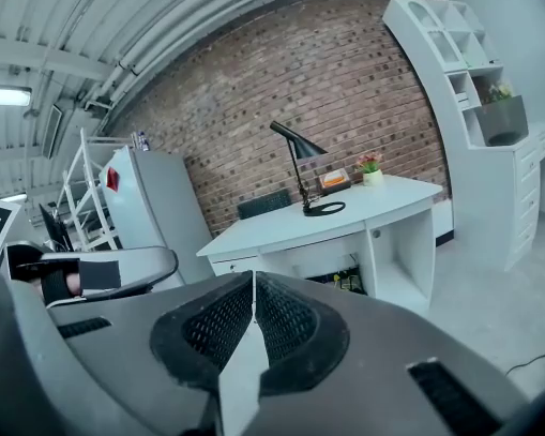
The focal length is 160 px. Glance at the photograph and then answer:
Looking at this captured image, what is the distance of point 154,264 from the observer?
4.11 inches

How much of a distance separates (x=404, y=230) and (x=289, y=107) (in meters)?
1.100

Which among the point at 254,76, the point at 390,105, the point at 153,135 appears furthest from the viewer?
the point at 153,135

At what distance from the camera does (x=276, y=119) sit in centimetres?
104.3

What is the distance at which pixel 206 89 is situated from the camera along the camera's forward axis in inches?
40.86

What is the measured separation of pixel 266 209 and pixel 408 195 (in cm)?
90.4

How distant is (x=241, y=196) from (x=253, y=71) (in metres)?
1.012

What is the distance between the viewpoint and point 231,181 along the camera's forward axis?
1.256 meters

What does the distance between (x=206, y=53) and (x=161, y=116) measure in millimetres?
746

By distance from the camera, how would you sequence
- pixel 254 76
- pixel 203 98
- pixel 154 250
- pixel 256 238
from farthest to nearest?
pixel 203 98 > pixel 254 76 > pixel 256 238 > pixel 154 250

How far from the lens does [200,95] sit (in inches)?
41.86

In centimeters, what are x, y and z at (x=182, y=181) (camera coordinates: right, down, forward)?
(-72.2, -28.1, 116.3)

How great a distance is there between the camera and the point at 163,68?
1.007 metres

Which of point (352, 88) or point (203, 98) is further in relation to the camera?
point (203, 98)

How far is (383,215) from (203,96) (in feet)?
4.931

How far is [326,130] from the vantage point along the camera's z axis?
1008mm

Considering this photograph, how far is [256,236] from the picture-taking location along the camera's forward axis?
814 millimetres

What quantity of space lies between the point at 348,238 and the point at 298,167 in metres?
0.604

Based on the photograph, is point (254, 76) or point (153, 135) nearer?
point (254, 76)

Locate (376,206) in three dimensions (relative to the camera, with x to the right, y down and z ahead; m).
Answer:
(0.420, -0.038, 0.604)

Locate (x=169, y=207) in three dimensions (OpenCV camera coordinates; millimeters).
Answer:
(-707, -59, 992)

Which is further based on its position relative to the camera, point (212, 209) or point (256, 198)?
point (212, 209)

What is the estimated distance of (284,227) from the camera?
2.579 feet
